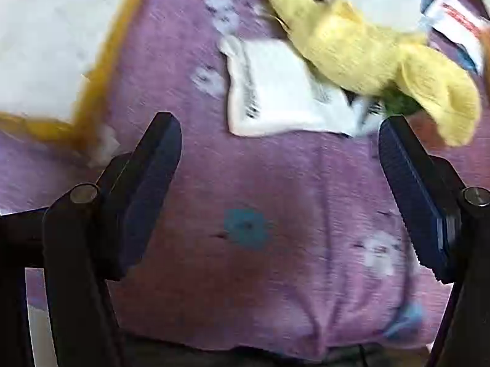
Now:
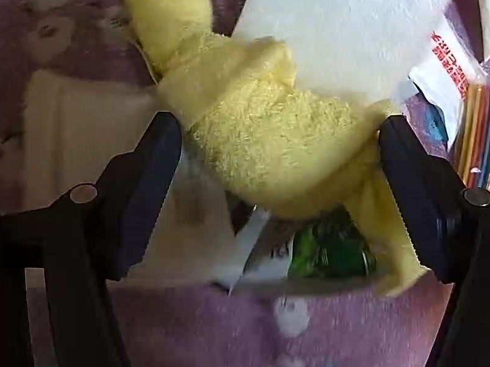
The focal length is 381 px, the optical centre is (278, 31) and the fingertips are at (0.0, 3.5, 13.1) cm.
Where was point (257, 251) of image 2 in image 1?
[362, 115]
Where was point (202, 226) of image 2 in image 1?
[331, 104]
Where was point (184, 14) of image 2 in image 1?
out of view
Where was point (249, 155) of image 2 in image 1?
[335, 58]
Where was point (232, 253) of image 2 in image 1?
[349, 118]
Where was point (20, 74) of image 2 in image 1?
[212, 39]
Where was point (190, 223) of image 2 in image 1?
[324, 102]
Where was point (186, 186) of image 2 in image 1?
[318, 85]
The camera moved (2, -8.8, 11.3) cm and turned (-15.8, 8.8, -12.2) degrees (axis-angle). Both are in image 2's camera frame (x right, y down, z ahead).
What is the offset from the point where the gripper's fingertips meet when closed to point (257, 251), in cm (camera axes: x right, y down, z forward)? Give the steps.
Same point in image 1: (362, 115)
Lens distortion: too large to triangulate
Depth ≈ 12.2 cm
Right of the camera ≈ -0.8 cm
Down from the camera ≈ 8.0 cm
From the fingertips = (right, down, depth) - fingertips = (-0.8, 8.0, 12.2) - (0.0, 3.5, 13.1) = (-0.8, 4.5, -0.9) cm
If I closed now, would that point be between the fingertips? no
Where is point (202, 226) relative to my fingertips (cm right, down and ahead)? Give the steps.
Same point in image 1: (331, 104)
Lens distortion: too large to triangulate
Depth ≈ 11.9 cm
Right of the camera ≈ -2.6 cm
Down from the camera ≈ 6.8 cm
From the fingertips = (right, down, depth) - fingertips = (-2.6, 6.8, 11.9) - (0.0, 3.5, 13.1) = (-2.6, 3.3, -1.2) cm
If I closed now, would that point be between the fingertips? no
